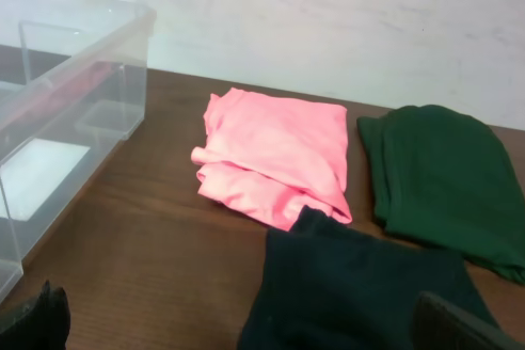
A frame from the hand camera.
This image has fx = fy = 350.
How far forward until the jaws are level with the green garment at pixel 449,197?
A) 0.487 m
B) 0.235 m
B)
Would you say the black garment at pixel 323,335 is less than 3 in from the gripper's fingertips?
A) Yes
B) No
B)
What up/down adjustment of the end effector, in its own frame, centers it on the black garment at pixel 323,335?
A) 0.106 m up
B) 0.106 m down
B)
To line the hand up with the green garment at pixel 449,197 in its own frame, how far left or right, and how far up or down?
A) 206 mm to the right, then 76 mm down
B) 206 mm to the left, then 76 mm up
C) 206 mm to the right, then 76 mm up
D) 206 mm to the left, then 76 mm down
A)
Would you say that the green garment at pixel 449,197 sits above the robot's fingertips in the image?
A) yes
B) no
A)
